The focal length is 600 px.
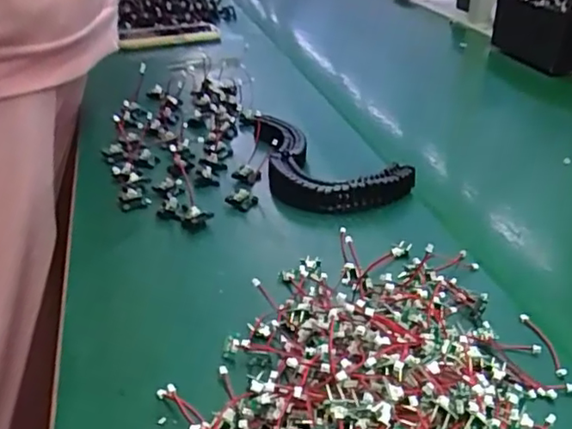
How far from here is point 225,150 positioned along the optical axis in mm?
631

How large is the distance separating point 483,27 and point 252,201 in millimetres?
919

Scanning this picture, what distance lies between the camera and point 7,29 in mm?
510

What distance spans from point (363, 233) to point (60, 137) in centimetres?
31.7

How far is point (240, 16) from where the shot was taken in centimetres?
120.2

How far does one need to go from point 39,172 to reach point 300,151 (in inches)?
10.05

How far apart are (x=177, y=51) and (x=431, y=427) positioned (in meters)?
0.877

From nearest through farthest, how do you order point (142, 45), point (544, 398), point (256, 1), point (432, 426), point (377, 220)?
1. point (432, 426)
2. point (544, 398)
3. point (377, 220)
4. point (142, 45)
5. point (256, 1)

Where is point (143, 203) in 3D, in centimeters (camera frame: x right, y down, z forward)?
(-12.5, -0.9, 53.6)

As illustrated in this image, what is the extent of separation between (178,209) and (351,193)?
0.150m

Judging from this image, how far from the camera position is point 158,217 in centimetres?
52.3

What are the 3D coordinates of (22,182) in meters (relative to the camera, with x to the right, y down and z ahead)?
(-0.252, -0.030, 0.596)

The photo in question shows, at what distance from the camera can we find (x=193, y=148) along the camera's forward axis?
0.615 meters

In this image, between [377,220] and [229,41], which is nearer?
[377,220]

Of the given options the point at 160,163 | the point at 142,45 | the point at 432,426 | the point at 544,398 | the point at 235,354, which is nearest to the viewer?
the point at 432,426

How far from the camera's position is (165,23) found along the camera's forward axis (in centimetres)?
112.8

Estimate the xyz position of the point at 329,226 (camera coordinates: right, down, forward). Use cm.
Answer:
(3.7, 1.0, 50.3)

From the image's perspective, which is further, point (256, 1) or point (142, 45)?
point (256, 1)

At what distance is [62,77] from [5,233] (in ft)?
0.564

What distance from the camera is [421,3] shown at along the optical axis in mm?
1574

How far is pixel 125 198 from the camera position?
1.800 feet

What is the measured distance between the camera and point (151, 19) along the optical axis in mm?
1098

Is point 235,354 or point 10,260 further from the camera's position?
point 10,260
